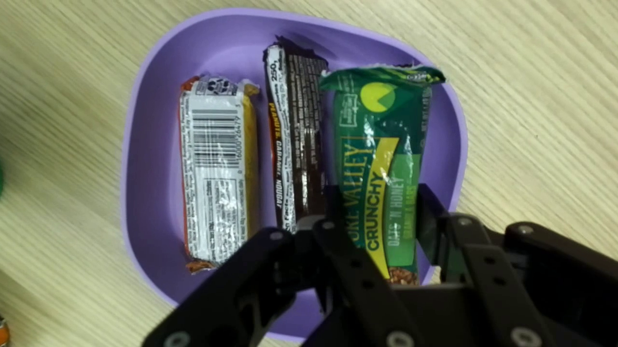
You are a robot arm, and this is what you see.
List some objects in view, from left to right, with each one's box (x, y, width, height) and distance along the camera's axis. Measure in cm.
- purple plastic bin: [121, 9, 346, 332], 20.2 cm
- brown candy bar: [264, 37, 64, 195], 17.9 cm
- green object: [320, 66, 125, 216], 14.6 cm

